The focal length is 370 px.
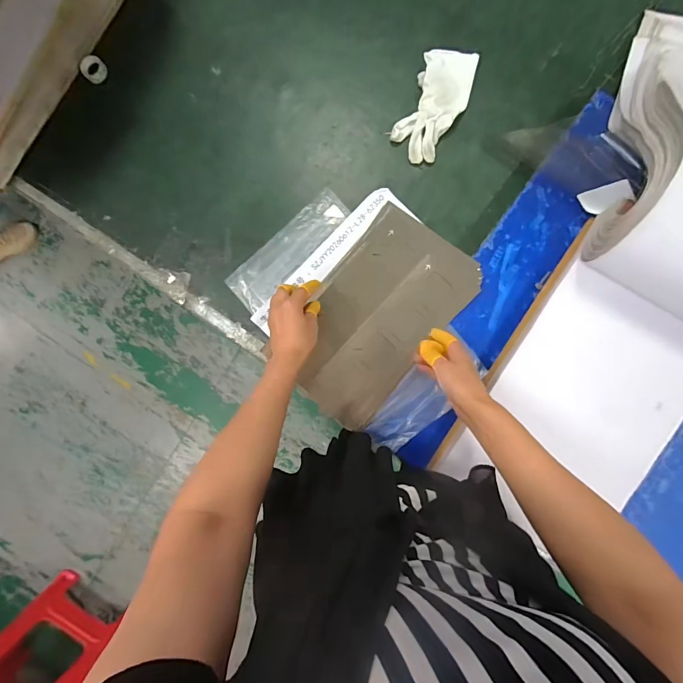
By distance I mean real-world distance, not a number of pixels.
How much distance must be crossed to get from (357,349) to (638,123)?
1.631 feet

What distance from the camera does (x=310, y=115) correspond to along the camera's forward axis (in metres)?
0.598

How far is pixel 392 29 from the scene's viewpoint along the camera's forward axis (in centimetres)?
60.2

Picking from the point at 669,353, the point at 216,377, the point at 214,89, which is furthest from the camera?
the point at 216,377

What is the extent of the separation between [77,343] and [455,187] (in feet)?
5.282

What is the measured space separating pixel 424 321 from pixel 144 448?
132.6 cm

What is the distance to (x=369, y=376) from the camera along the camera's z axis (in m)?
0.583

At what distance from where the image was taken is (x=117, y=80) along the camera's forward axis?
62.0 cm

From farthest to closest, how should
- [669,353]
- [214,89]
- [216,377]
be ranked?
[216,377], [214,89], [669,353]

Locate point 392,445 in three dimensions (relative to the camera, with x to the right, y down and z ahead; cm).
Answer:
(8.0, 16.3, 58.4)

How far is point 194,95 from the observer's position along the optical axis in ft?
1.989

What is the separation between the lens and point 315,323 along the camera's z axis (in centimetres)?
53.0

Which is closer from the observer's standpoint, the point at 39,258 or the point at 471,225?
the point at 471,225

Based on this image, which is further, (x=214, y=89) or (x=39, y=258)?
(x=39, y=258)

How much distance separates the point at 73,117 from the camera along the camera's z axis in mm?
623

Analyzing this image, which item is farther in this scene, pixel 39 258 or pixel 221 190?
pixel 39 258

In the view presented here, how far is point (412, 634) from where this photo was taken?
18.5 cm

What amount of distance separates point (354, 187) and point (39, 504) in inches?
66.51

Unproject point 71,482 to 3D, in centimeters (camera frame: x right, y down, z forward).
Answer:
(-107.4, 56.3, 149.8)

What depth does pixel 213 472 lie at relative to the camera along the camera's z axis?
348 mm

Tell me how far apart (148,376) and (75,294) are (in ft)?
1.448

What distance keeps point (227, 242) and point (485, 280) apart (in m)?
0.412

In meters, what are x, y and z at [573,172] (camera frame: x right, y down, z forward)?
(0.354, -0.258, 0.567)
